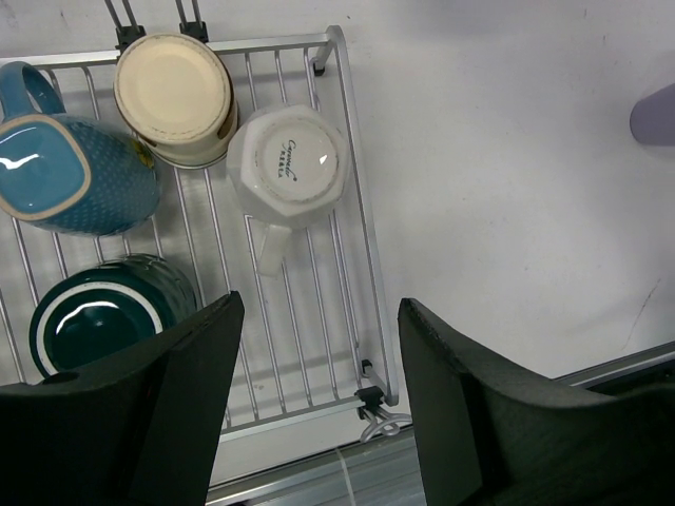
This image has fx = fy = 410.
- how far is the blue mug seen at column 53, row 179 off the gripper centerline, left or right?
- 0.141 m left
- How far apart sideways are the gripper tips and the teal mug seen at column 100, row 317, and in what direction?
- 0.133 m left
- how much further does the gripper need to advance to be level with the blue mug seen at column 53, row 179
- 0.081 m
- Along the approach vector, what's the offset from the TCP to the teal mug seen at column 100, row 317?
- 0.042 m
